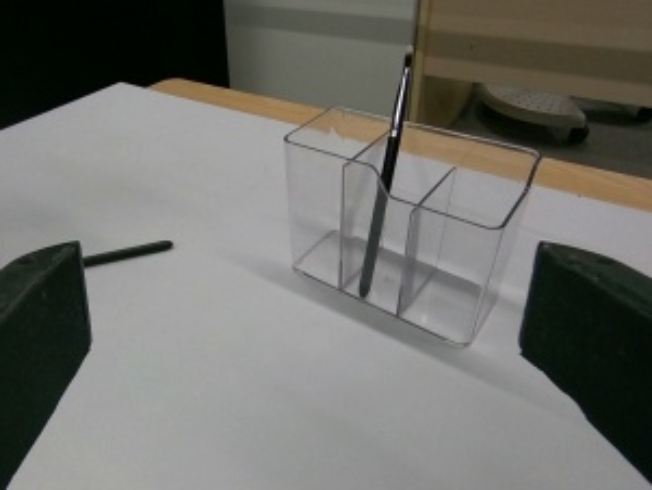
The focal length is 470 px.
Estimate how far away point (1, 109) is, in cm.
125.5
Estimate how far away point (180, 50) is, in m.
1.586
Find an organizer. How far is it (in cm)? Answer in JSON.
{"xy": [464, 176], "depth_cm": 27.2}
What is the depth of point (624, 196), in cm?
40.7
